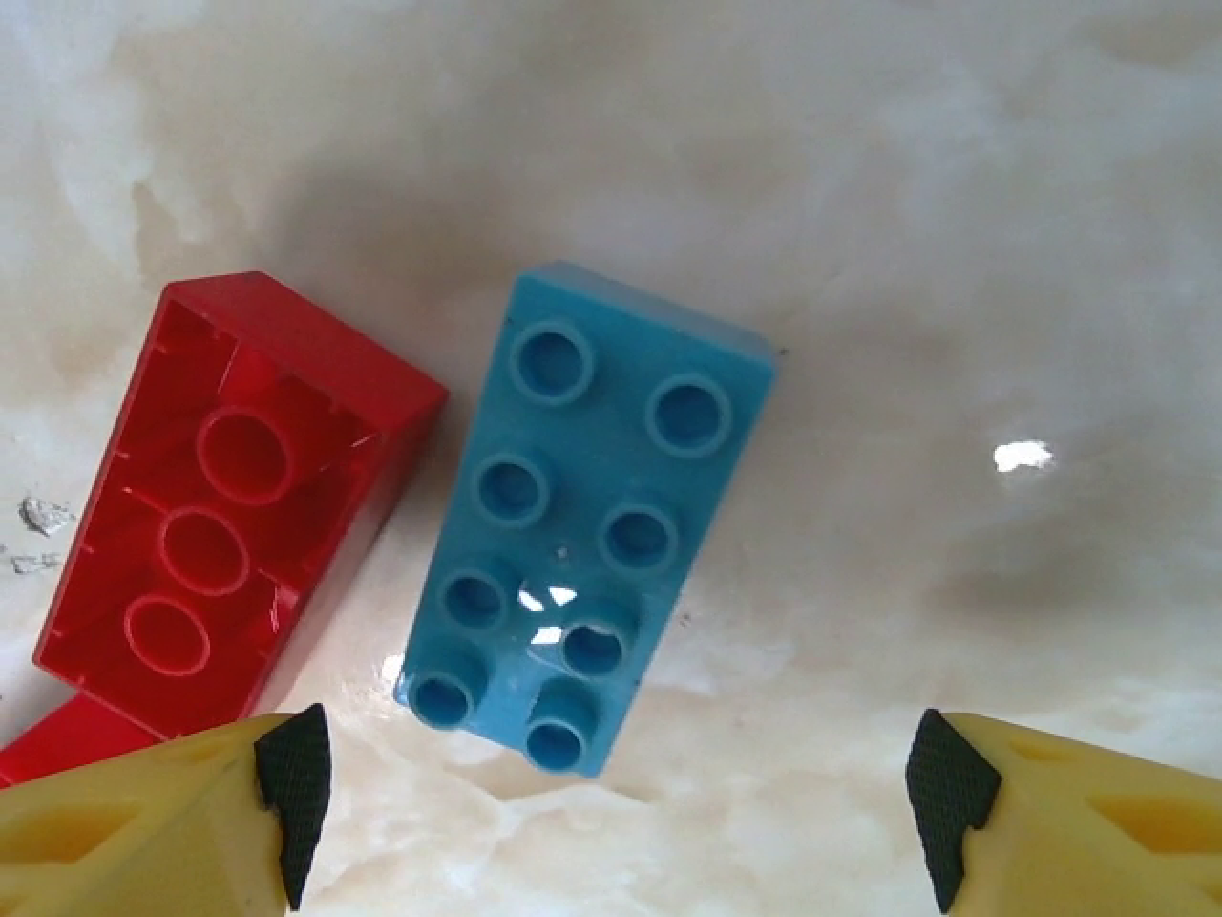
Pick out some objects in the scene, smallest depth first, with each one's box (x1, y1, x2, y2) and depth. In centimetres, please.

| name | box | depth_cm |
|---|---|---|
| blue toy brick | [395, 264, 775, 778] | 9.2 |
| red toy brick | [34, 273, 447, 737] | 9.8 |
| red toy brick | [0, 693, 158, 785] | 12.8 |

